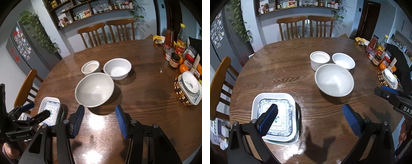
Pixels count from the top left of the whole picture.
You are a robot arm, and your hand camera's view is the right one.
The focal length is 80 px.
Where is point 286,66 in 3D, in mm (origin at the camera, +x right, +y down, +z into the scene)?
(-125, -79, 364)

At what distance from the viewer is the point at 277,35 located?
1.129 meters

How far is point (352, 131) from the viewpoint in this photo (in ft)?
0.658

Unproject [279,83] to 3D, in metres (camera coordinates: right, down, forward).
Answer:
(-0.132, 0.005, 0.305)

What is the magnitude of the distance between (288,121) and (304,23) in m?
1.397

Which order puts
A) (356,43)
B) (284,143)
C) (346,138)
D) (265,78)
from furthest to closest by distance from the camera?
1. (356,43)
2. (265,78)
3. (346,138)
4. (284,143)

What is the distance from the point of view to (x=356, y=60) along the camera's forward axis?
1.387 ft

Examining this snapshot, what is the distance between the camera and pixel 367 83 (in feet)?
1.053

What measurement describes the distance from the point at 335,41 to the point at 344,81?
41.7 centimetres

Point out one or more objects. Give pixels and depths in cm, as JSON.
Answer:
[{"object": "round wooden table", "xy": [280, 70], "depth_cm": 34.6}]

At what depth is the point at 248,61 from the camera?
40.1 centimetres

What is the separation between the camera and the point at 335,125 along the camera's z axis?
8.59 inches

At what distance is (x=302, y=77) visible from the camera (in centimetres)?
32.6

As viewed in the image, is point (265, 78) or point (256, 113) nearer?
point (256, 113)

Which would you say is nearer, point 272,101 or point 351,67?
point 272,101

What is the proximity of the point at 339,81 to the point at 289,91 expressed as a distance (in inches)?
7.93

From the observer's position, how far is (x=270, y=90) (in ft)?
0.938

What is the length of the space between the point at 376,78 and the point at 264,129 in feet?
1.764
